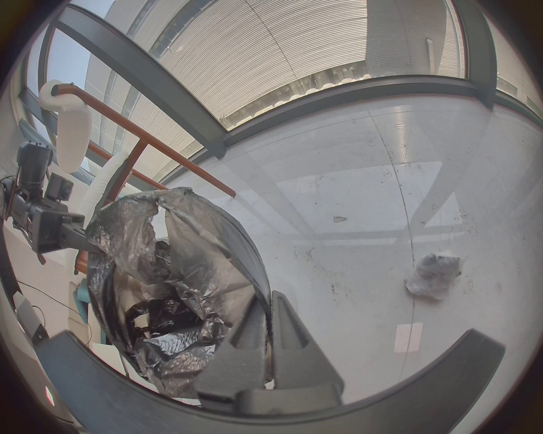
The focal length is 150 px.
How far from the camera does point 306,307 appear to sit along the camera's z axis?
29.4 centimetres

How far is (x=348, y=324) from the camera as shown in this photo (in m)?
0.236

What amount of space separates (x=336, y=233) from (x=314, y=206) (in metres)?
0.099

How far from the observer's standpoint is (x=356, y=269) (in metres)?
0.276

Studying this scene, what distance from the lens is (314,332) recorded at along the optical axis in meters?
0.260

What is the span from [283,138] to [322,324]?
65.8 cm

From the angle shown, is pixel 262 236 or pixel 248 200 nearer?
pixel 262 236

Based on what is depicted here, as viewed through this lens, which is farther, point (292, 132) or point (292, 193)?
point (292, 132)

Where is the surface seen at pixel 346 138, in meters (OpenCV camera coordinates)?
(0.252, -0.263, 0.424)

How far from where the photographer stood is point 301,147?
51.4 cm

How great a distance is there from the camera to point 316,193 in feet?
1.327

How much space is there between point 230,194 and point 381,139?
57.9 centimetres

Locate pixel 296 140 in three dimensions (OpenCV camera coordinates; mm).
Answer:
(104, -310, 543)

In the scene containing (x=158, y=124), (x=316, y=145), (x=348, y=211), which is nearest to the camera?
(x=348, y=211)

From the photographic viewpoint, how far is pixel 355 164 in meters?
0.373

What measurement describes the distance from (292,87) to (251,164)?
16.50 inches

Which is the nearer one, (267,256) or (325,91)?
(267,256)

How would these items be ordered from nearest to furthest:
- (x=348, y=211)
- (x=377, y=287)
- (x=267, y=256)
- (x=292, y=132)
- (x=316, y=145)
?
(x=377, y=287)
(x=348, y=211)
(x=267, y=256)
(x=316, y=145)
(x=292, y=132)

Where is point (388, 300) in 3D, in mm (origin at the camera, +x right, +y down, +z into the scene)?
(232, 163, 216)

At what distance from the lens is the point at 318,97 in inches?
20.05

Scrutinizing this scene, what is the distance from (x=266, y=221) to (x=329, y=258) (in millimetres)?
221

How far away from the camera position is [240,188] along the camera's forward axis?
0.600 meters

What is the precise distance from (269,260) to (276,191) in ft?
0.738
